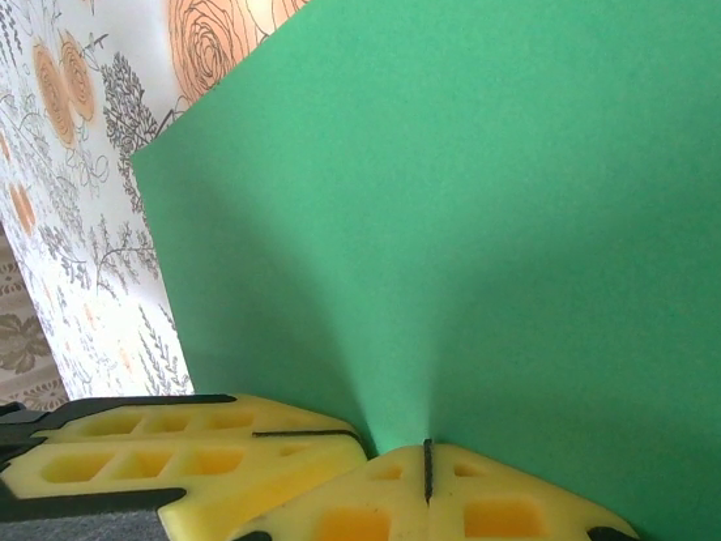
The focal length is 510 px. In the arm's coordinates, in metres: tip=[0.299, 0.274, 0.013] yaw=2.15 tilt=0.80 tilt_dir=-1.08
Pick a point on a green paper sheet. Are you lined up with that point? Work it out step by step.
Green paper sheet: at (506, 211)
Where the gripper would land if lowered vertically: (434, 465)
Offset right in the picture ~ 0.014 m
Offset up in the picture ~ 0.051 m
Picture right, in the arm's axes = (cos(yaw), sin(yaw)) = (cos(2.15), sin(2.15)) = (-0.547, 0.837)
Picture up, in the arm's axes = (-sin(yaw), cos(yaw)) = (-0.837, -0.547)
Move = offset right * picture right + offset up * picture up = 0.014 * (-0.547, 0.837) + 0.051 * (-0.837, -0.547) = (-0.050, -0.016) m
Target = tip + move = (0.299, 0.274) + (-0.050, -0.016) = (0.249, 0.258) m
Distance to move = sqrt((-0.050)**2 + (-0.016)**2) = 0.052 m
Lined up (within 0.02 m)? 0.052 >= 0.02, so no
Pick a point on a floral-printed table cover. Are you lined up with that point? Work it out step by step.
Floral-printed table cover: at (111, 46)
Where the gripper would land if lowered vertically: (434, 465)
Offset right in the picture ~ -0.124 m
Offset up in the picture ~ 0.077 m
Picture right, in the arm's axes = (cos(yaw), sin(yaw)) = (cos(2.15), sin(2.15)) = (-0.547, 0.837)
Picture up, in the arm's axes = (-sin(yaw), cos(yaw)) = (-0.837, -0.547)
Move = offset right * picture right + offset up * picture up = -0.124 * (-0.547, 0.837) + 0.077 * (-0.837, -0.547) = (0.003, -0.146) m
Target = tip + move = (0.299, 0.274) + (0.003, -0.146) = (0.302, 0.128) m
Distance to move = sqrt(0.003**2 + (-0.146)**2) = 0.146 m
Lined up (within 0.02 m)? 0.146 >= 0.02, so no
